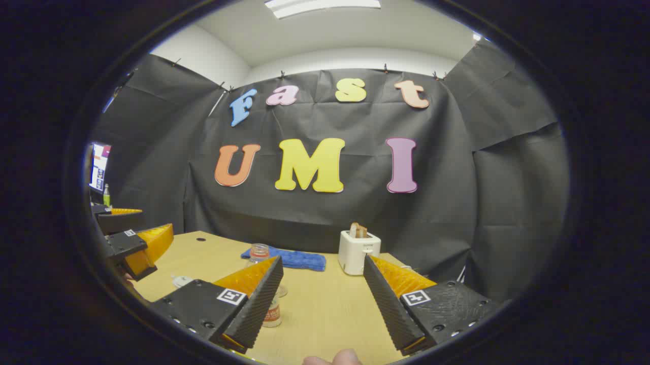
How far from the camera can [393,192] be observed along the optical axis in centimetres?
71.6

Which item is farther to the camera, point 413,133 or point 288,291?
point 413,133

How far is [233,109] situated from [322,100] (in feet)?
2.588

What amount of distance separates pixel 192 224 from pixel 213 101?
4.264 ft

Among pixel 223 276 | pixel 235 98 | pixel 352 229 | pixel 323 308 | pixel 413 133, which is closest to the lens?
pixel 323 308

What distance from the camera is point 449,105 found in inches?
27.67

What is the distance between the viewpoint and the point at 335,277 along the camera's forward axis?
51.8 cm

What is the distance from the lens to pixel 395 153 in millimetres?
737

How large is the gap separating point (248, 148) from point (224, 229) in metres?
0.598

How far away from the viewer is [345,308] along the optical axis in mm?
308

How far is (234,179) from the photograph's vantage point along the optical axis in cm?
87.4

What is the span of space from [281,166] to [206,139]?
0.829m

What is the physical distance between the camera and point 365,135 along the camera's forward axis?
80.7cm

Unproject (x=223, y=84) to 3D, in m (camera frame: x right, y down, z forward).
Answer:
(-1.111, -1.244, 1.146)

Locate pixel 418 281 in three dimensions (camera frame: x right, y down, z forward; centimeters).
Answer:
(6.5, 7.6, 8.2)

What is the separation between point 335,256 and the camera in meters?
0.751

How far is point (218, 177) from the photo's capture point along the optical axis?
90.0 centimetres

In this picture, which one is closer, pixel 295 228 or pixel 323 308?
pixel 323 308

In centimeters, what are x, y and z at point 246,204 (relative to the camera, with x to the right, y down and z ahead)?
(-44.1, 11.4, 82.1)

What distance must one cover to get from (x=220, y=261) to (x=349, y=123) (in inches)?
39.09

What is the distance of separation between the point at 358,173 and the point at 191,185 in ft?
3.877

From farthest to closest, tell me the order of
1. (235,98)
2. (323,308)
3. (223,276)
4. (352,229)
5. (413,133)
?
(235,98) > (413,133) > (352,229) > (223,276) > (323,308)

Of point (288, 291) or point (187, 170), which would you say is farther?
point (187, 170)
